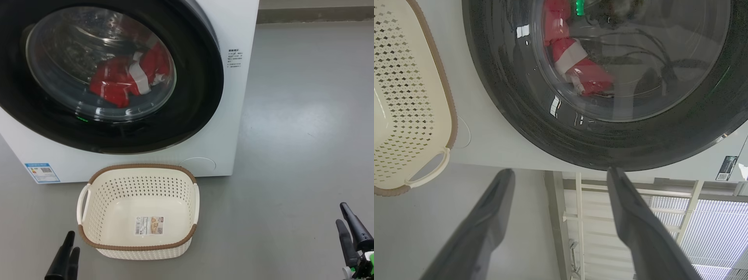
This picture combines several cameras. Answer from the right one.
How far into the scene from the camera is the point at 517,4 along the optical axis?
0.401m

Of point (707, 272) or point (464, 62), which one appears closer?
point (464, 62)

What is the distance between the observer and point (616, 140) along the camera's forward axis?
47.4 cm

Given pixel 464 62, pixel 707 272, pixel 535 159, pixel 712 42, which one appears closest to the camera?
pixel 712 42

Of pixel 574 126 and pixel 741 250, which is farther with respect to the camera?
pixel 741 250

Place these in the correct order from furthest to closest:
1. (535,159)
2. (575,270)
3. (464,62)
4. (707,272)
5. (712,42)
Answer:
(575,270) > (707,272) > (535,159) > (464,62) > (712,42)

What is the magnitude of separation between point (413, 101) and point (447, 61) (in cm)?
11.4

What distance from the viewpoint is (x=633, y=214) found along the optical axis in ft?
0.249

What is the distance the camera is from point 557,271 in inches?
89.64

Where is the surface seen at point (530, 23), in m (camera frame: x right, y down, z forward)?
(-0.055, -0.210, 0.439)

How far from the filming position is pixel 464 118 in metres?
0.558

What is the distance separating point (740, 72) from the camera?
366 mm

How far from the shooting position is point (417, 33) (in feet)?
1.417

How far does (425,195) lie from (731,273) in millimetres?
2440

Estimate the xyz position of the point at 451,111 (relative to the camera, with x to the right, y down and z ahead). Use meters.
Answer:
(-0.234, -0.059, 0.508)

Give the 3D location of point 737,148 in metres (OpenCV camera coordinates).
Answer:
(0.362, 0.018, 0.479)

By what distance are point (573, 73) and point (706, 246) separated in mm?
2013

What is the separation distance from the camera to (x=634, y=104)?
483 mm

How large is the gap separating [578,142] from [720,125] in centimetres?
25.4

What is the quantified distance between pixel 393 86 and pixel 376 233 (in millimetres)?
316

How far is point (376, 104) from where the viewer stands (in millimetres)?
488

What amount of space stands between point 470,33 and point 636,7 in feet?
1.005

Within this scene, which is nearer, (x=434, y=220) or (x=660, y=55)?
(x=660, y=55)
